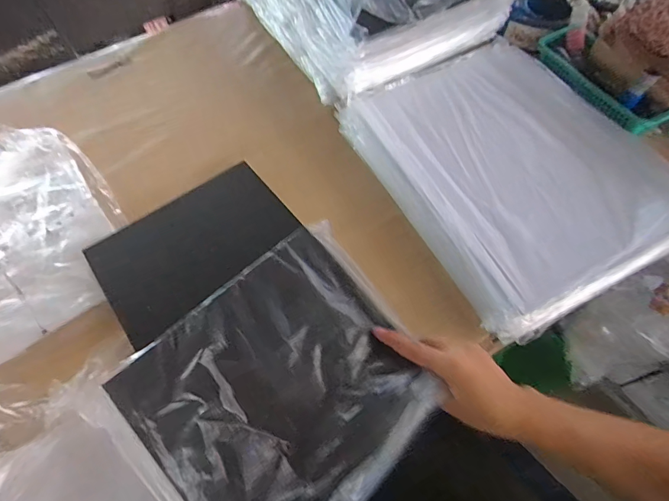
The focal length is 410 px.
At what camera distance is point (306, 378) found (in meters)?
0.411

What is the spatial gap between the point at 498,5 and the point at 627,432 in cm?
63.4

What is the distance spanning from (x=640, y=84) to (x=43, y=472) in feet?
3.055

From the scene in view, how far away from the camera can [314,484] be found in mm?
366

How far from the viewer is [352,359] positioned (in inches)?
16.42

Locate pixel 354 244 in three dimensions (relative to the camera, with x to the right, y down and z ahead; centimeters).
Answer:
(2.9, -0.9, 60.4)

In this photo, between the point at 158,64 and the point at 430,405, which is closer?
the point at 430,405

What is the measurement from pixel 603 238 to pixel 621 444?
0.824 feet

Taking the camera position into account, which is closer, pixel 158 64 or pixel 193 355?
pixel 193 355

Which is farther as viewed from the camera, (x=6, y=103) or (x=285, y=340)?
(x=6, y=103)

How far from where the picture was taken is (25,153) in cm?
67.6

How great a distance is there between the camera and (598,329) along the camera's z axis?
1.040m

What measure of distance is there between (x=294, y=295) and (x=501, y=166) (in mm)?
355

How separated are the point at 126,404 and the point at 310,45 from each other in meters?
0.571

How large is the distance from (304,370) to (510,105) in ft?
1.683

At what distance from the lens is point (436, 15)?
0.627 m

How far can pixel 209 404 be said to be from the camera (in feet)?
1.290

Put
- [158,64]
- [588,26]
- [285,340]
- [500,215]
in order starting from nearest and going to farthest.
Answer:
[285,340], [500,215], [588,26], [158,64]

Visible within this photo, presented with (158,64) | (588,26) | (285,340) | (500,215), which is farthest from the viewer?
(158,64)

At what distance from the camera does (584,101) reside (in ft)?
2.069

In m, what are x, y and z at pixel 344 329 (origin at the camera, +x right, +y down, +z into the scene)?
(0.011, 0.084, 0.427)

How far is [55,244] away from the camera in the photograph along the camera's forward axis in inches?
23.20

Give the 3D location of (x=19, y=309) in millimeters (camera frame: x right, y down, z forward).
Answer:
(-422, 80, 547)
